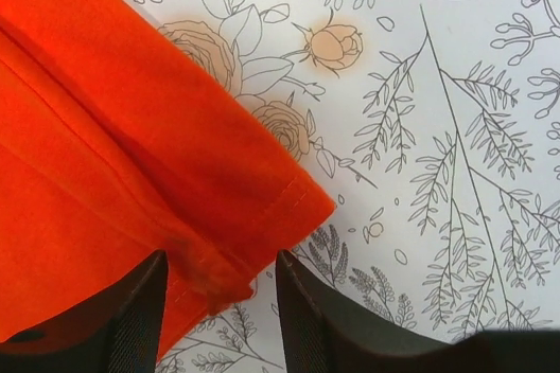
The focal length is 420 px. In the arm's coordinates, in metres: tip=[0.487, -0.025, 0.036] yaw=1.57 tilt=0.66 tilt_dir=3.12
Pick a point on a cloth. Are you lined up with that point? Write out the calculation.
Cloth: pixel (59, 147)
Spot straight below the gripper: (220, 248)
Gap right in the picture ≈ -0.059 m
Gap up in the picture ≈ 0.039 m
Picture right, in the arm's axes = (cos(yaw), sin(yaw)) = (cos(1.57), sin(1.57)) = (0.001, 1.000)
Picture up, in the arm's axes = (-sin(yaw), cos(yaw)) = (-1.000, 0.001)
Move = gap right · picture right + gap up · picture up = -0.059 · (0.001, 1.000) + 0.039 · (-1.000, 0.001) = (-0.039, -0.059) m
New position = tip + move = (0.487, -0.025) + (-0.039, -0.059) = (0.448, -0.084) m
Length of the move = √((-0.039)² + (-0.059)²) = 0.071 m
Lined up (within 0.02 m)? 0.071 ≥ 0.02, so no
